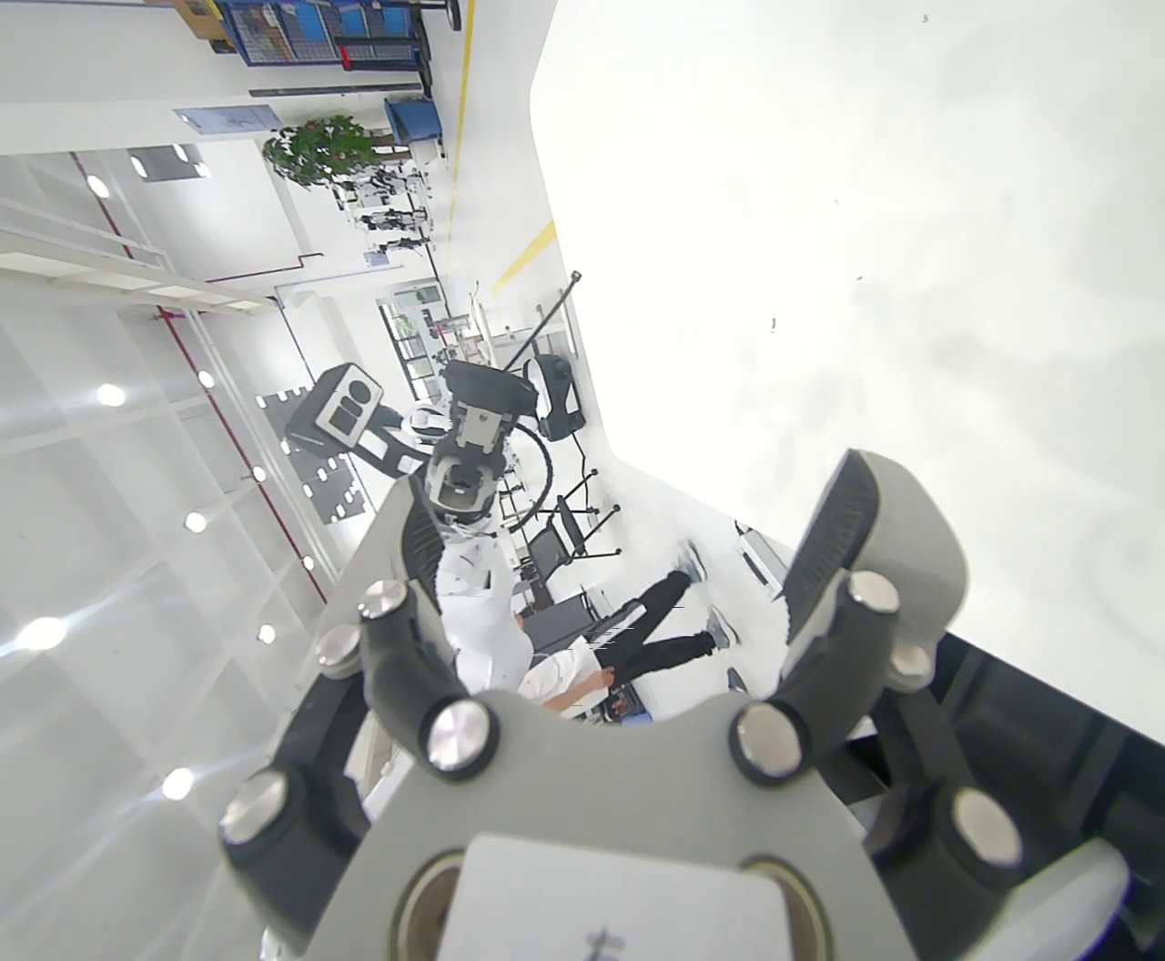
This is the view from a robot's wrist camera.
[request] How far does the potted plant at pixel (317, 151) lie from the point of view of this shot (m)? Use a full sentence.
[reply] In this image, the depth of the potted plant at pixel (317, 151) is roughly 4.187 m.
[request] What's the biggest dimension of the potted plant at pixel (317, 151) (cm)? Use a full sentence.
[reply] The estimated length of the potted plant at pixel (317, 151) is 108.7 cm.
